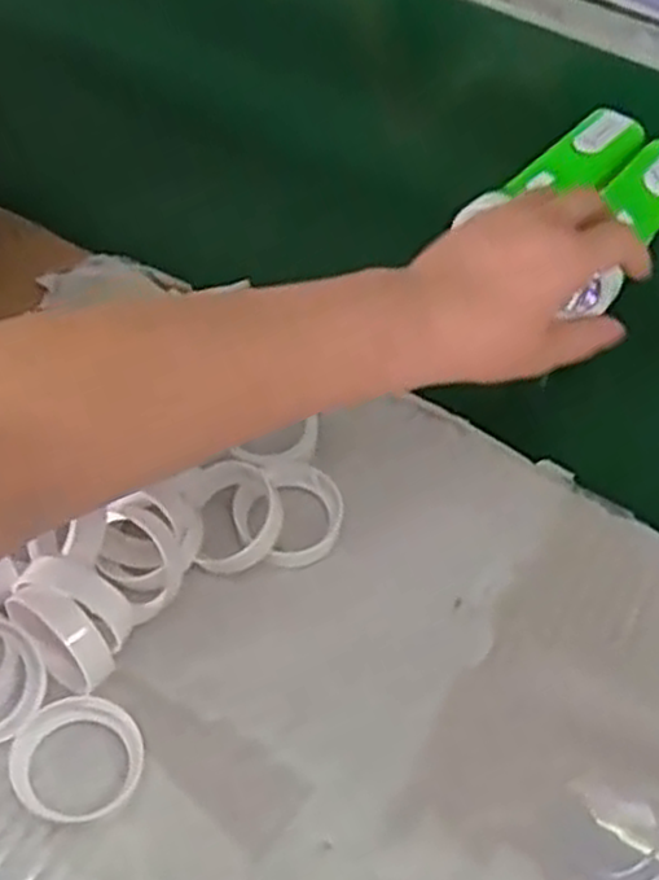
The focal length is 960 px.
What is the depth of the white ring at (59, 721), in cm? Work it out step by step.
Endpoints: (8, 759), (144, 759)
Real span ≈ 5.8 cm
Apparent span = 144 − 8 = 136 px
Distance = focal length × real span ÷ apparent span = 960 × 5.8 ÷ 136 = 40.9 cm
